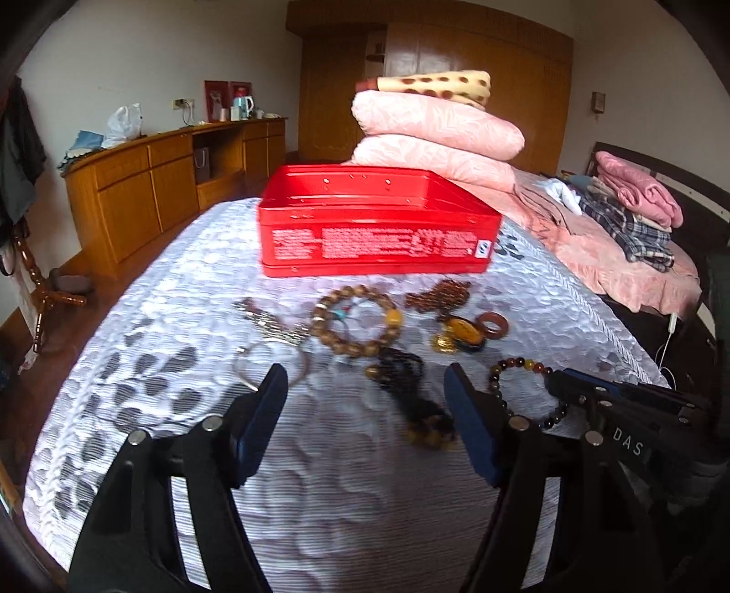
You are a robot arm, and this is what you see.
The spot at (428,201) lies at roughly 0.454 metres from the camera.
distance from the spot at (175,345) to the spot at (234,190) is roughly 2.139 metres
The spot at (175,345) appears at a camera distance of 0.176 metres.
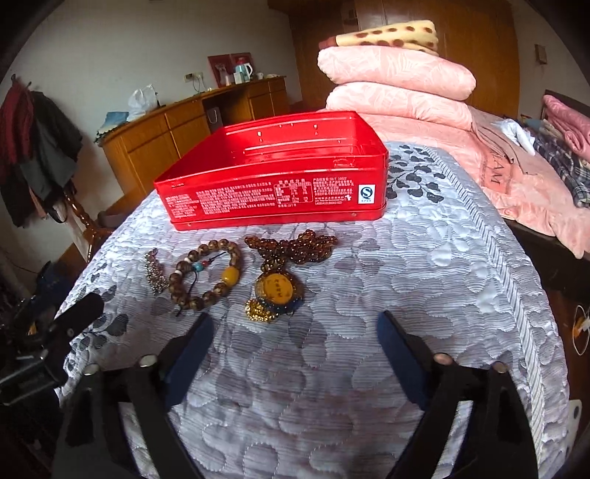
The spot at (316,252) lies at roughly 0.186 metres from the camera.
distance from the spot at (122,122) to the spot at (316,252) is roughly 1.819 metres
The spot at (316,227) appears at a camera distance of 0.219 metres.
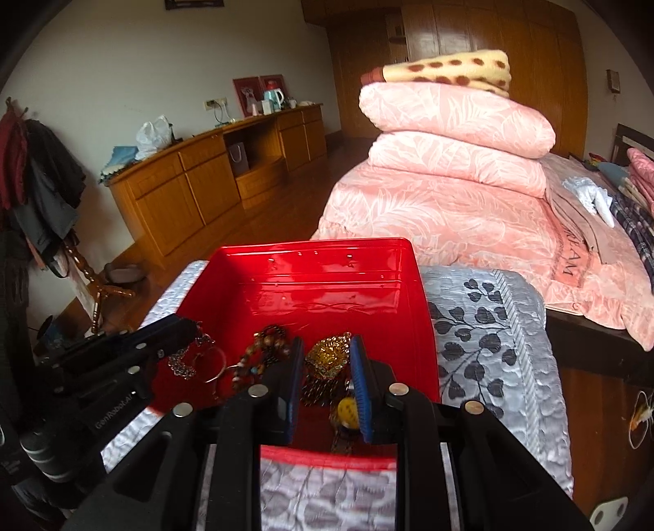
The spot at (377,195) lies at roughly 0.671 metres from the camera.
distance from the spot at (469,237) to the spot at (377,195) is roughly 0.276 metres
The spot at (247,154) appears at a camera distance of 1.919 metres.
